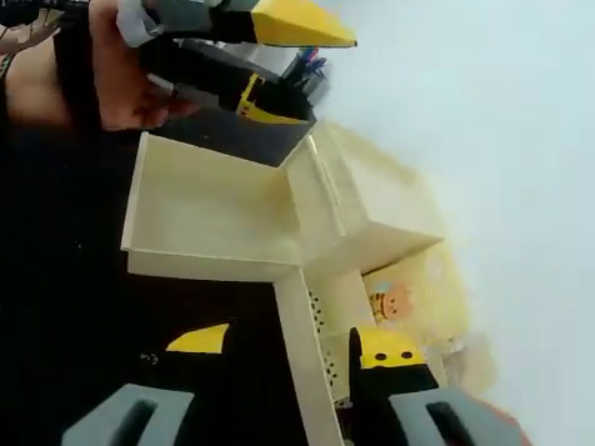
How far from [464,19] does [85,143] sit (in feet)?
2.080

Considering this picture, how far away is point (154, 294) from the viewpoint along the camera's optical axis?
0.208m

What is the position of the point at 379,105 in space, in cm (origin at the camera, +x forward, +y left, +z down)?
(47.3, -16.4, -23.2)

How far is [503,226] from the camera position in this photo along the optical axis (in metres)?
0.273

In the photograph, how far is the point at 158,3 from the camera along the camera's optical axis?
8.7 centimetres

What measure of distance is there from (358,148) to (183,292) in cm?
23.7

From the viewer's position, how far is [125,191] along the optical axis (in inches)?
9.29

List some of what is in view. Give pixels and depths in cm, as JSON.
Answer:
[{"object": "pulled-out drawer", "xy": [216, 215], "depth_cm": 29.4}, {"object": "box", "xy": [404, 282], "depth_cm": 28.9}, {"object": "small cartoon sticker", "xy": [389, 305], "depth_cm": 29.0}]

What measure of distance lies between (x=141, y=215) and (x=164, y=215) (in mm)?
25

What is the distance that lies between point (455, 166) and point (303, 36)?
1.076ft

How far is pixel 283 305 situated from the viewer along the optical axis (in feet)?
0.909

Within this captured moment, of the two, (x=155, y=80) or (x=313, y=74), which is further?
(x=313, y=74)

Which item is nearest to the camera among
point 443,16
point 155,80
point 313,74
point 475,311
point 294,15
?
point 294,15

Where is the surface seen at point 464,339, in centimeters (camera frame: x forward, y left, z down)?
(22.2, -17.7, 12.7)

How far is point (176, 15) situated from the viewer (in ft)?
0.316

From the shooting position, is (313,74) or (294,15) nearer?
(294,15)

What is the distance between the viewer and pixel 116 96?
13.9 cm

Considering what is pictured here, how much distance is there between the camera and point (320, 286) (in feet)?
1.043
